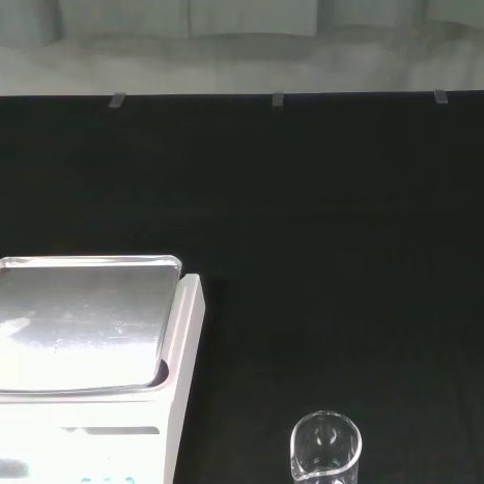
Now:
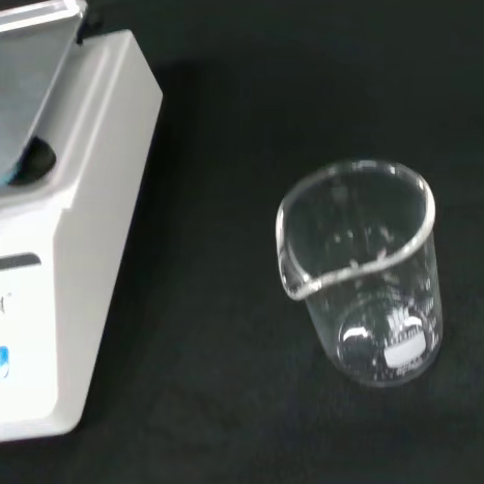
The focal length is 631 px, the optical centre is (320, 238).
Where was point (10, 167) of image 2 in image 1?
[149, 376]
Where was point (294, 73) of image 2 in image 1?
[288, 307]
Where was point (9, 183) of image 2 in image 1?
[146, 385]
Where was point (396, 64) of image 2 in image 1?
[349, 316]
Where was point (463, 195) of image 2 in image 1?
[376, 415]
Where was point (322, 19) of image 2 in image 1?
[307, 268]
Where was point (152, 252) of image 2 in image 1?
[200, 420]
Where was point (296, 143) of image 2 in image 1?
[287, 360]
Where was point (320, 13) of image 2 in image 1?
[306, 264]
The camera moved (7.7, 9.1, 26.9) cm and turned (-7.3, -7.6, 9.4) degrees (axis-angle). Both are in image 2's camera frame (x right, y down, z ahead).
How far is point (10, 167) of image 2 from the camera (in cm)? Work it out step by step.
In image 1: (149, 376)
Lens distortion: too large to triangulate
Depth by eye ≈ 27.0 cm
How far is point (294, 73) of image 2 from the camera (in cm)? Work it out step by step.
In image 1: (288, 307)
Lens distortion: small
Without the rotation = (288, 307) rotated by (7.3, 7.6, -9.4) degrees = (377, 224)
Disparity in y = 224 - 73 = 151 px
Pixels from centre = 224 - 238 = -14 px
Depth = (focal length · move down - pixels from centre · move ahead) / disparity = (631 · 9.1 - (-14) · 26.9) / 151 = (5742.1 - (-376.6)) / 151 = 6118.7 / 151 = 40.5 cm
